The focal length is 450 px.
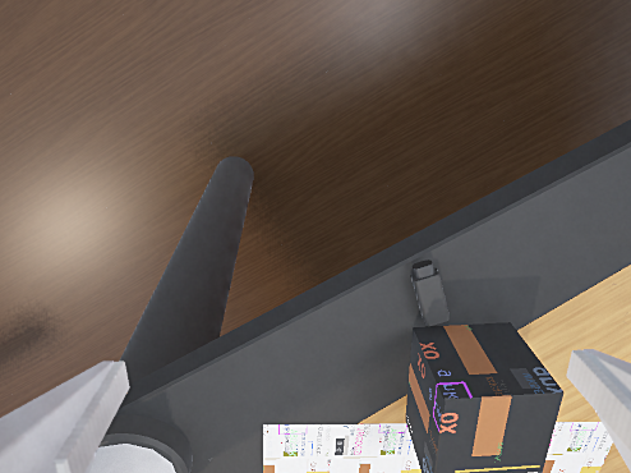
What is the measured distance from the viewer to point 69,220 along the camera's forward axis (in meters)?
1.080

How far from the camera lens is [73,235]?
3.601ft

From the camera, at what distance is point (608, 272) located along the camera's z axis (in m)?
0.315

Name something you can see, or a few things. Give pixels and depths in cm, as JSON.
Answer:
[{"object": "plug", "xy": [429, 293], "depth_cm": 29.9}, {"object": "box", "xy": [479, 403], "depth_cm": 26.2}]

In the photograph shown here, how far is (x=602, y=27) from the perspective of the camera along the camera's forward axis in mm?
972

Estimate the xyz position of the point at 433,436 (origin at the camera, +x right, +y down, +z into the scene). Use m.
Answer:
(0.074, 0.125, 0.284)

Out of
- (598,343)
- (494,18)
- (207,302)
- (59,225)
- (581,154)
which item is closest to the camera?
(581,154)

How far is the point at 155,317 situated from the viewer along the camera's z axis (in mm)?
461

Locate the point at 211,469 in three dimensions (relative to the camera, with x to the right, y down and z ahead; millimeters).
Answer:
(-86, 192, 372)

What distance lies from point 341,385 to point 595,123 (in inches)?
40.64

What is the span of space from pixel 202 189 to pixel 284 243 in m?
0.240

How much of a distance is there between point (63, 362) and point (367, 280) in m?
1.241

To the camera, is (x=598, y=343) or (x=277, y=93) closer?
(x=598, y=343)

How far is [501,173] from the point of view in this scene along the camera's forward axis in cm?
109.7

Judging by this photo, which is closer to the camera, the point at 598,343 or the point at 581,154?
the point at 581,154

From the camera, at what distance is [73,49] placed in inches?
36.46

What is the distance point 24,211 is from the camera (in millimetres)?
1064

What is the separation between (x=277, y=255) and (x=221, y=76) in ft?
1.469
